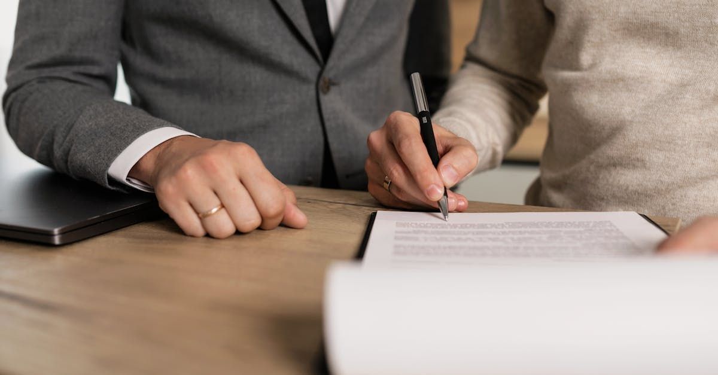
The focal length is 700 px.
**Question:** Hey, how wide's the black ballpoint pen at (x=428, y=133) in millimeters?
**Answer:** 9 mm

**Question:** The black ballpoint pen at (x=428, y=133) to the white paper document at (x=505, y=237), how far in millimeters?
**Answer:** 145 mm

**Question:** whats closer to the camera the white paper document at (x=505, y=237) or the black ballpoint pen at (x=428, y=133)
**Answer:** the white paper document

